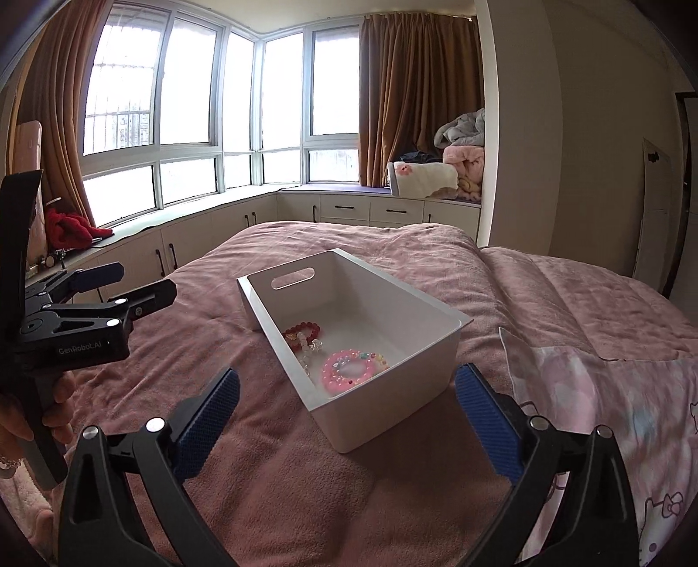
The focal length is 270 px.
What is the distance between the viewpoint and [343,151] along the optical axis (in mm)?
2185

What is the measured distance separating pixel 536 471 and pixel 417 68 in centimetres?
237.9

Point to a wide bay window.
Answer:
(196, 109)

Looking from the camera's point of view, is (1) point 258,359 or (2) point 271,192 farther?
(2) point 271,192

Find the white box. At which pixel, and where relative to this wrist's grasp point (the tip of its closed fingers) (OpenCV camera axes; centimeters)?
(392,405), offset (4.1, 7.3, 10.5)

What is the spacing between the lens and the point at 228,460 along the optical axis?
0.22 m

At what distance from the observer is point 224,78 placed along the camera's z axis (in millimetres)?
1603

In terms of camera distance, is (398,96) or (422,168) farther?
(398,96)

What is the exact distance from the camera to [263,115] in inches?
86.62

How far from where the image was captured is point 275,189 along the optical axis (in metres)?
1.86

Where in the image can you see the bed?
(284,479)

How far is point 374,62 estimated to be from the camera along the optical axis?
5.256 ft

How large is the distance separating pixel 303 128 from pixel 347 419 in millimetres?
2530

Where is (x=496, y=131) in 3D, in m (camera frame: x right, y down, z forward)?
(0.762, -0.818, 1.045)

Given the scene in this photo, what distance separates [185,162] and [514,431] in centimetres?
228.2

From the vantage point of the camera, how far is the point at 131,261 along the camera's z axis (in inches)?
32.84

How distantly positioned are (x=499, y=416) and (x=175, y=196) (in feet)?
7.18

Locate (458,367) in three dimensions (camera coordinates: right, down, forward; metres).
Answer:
(0.131, 0.092, 0.293)

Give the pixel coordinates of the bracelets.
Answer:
[349, 371]

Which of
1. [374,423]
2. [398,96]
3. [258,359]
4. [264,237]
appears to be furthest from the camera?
[398,96]

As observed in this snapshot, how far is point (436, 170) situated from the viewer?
4.881ft
